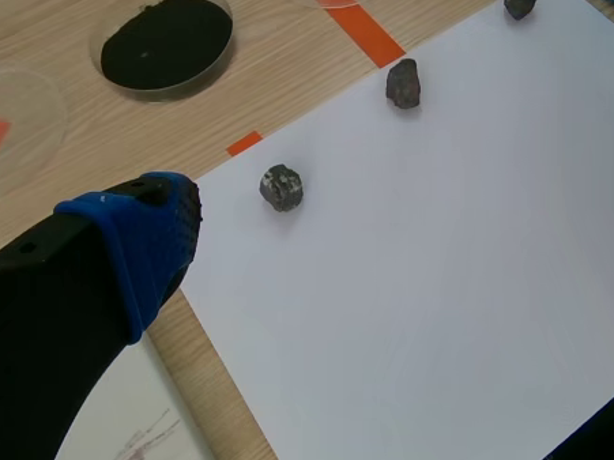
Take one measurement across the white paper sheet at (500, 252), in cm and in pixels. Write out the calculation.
Actual size ≈ 17.6 cm
Endpoints: (414, 110), (596, 410)
Size in pixels = √((596 − 414)² + (410 − 110)²) = 351 px
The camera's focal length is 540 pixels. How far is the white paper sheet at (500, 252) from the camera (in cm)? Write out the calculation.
Depth = focal length × actual size / size in pixels = 540 × 17.6 / 351 = 27.1 cm
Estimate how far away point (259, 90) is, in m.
0.317
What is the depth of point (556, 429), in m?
0.230
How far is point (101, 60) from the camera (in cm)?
33.0
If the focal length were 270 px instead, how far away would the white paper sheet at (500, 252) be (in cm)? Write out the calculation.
Depth = focal length × actual size / size in pixels = 270 × 17.6 / 351 = 13.5 cm
